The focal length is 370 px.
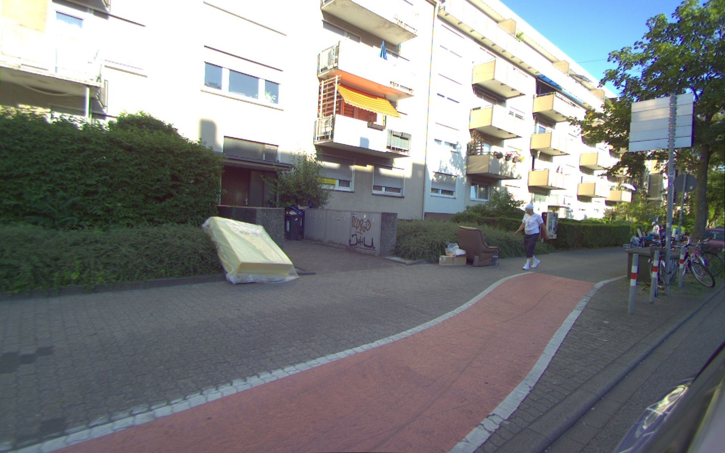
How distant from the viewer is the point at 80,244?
5566 millimetres

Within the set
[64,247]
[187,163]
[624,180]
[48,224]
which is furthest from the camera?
[624,180]

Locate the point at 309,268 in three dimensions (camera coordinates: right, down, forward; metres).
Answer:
(-1.01, 0.92, 7.80)

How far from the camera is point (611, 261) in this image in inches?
481

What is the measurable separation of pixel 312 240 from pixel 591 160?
32.8 m

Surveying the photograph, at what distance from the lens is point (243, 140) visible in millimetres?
13639

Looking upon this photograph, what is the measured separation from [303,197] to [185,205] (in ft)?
18.0

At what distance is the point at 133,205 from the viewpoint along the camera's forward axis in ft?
25.0

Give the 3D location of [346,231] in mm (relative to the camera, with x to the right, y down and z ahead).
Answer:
(-330, 275, 11262)

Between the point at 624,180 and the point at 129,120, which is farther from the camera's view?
the point at 624,180

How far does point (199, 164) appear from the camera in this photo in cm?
826

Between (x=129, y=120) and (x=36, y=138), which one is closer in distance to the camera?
(x=36, y=138)

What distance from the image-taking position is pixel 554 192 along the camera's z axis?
31.9 m

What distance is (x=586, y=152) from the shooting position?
35.1 m

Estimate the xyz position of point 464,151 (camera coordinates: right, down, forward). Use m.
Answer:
(6.58, -4.18, 23.07)

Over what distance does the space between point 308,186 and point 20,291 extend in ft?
30.5

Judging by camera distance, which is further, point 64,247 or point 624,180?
point 624,180

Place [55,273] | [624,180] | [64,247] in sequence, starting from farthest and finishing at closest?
[624,180] > [64,247] > [55,273]

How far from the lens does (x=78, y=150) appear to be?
6.89 metres

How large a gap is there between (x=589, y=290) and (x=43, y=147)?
1037 cm

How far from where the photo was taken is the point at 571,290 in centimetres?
717

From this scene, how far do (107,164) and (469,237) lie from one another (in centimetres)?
836

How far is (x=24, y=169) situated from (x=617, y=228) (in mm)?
23036
